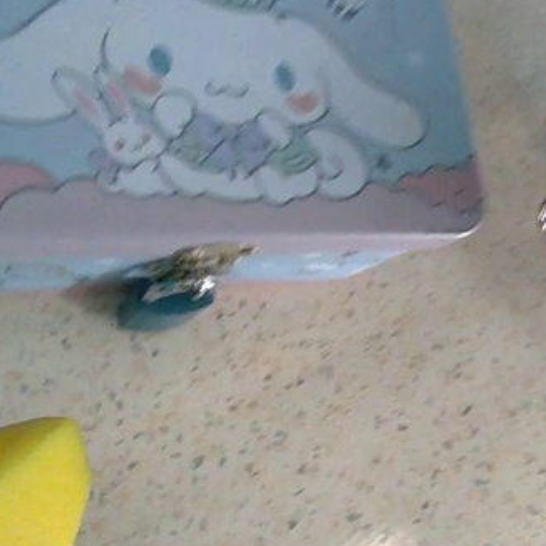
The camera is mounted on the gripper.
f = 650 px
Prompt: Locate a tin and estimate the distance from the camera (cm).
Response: (146, 66), 16.1 centimetres

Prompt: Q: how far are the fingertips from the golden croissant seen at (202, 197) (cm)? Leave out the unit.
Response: Not in this picture.

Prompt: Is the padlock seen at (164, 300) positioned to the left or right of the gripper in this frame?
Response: left

